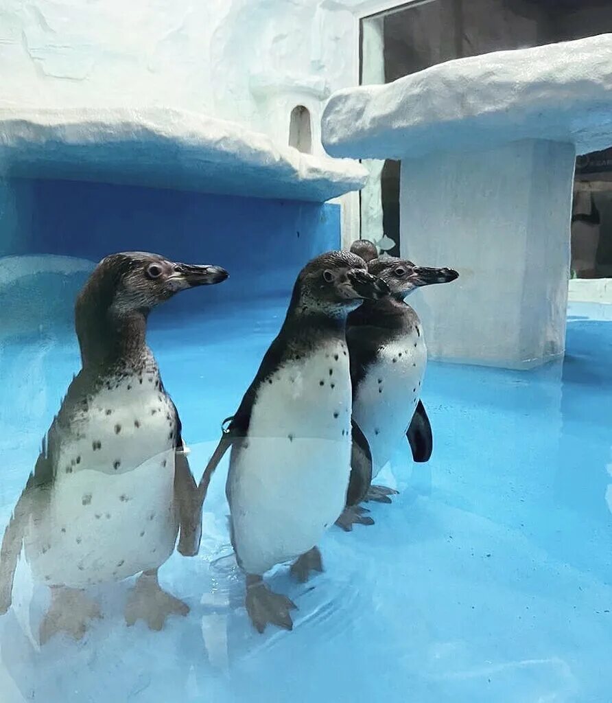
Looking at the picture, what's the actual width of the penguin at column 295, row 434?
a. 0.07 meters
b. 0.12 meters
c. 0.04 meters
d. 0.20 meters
d
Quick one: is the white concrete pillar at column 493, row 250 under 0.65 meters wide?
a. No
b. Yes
b
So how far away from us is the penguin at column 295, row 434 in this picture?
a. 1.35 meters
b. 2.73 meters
a
